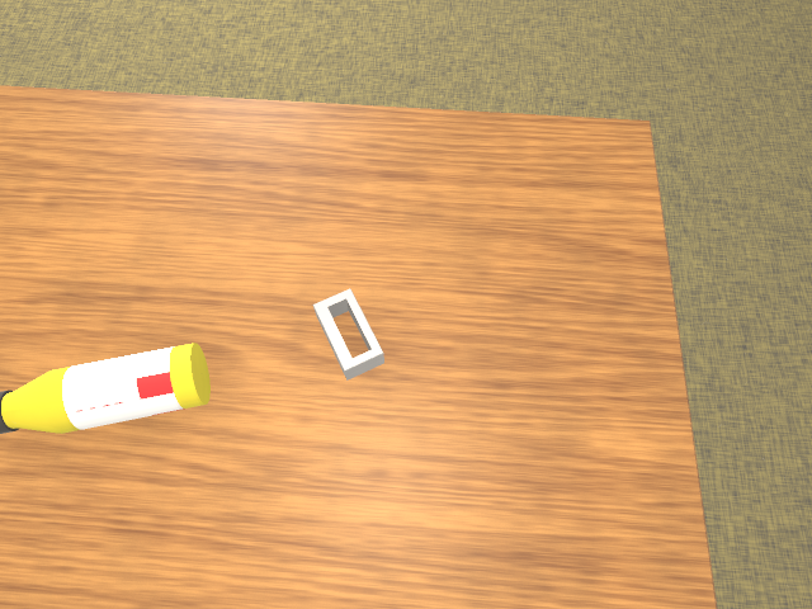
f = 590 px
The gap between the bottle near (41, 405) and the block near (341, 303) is 9 cm.
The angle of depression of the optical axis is 65°.
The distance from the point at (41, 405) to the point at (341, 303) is 22 cm.
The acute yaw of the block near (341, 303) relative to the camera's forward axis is 27°.
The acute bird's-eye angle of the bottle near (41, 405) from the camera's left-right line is 12°.
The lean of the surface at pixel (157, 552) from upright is 90°.
